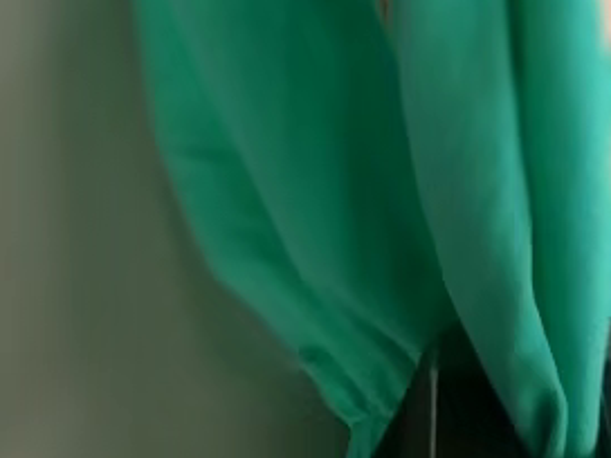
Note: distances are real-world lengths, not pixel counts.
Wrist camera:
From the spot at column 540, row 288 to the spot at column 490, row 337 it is 5 mm.
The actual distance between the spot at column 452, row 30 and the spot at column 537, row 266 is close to 19 mm.
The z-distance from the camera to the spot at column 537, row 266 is 64 mm.
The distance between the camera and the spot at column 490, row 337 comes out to 64 mm.
